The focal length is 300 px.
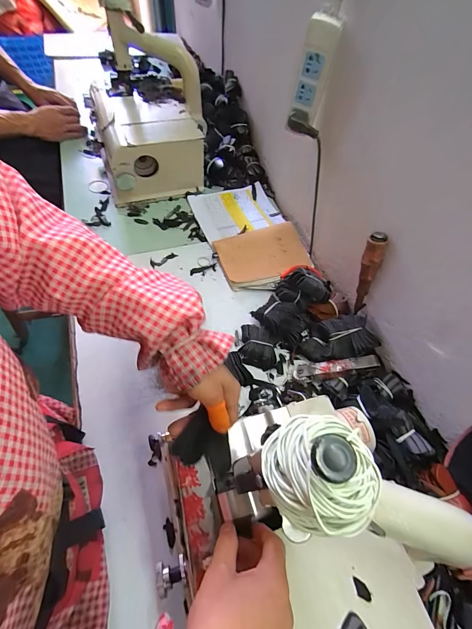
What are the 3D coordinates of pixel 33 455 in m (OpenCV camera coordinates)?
(-0.177, 0.123, 0.260)

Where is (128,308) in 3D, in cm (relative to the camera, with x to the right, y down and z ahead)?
(-10.8, -0.6, 30.1)

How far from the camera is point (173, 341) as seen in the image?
0.31 m

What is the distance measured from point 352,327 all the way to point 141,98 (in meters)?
0.76

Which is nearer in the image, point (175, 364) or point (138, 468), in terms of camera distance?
point (175, 364)

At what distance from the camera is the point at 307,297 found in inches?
24.78

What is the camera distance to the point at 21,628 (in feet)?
0.83

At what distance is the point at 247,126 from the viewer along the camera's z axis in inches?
33.85

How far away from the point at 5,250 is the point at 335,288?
1.892 feet

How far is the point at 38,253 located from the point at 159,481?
1.200ft

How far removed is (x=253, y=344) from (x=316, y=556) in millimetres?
320

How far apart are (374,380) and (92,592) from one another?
0.51 metres

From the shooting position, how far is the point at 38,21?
1894 millimetres

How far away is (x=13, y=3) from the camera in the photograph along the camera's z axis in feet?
5.91

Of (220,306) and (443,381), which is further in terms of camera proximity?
(220,306)

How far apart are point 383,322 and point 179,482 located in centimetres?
43.4

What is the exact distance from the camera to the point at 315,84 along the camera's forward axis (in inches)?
21.07

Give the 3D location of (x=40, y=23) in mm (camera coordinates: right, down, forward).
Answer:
(-1242, -1854, 1898)

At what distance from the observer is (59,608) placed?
0.986ft

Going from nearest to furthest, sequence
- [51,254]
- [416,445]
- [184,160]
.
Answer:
[51,254], [416,445], [184,160]

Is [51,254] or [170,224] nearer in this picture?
[51,254]

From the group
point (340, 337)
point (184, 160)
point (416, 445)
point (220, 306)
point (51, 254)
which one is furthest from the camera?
point (184, 160)

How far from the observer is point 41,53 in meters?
2.02
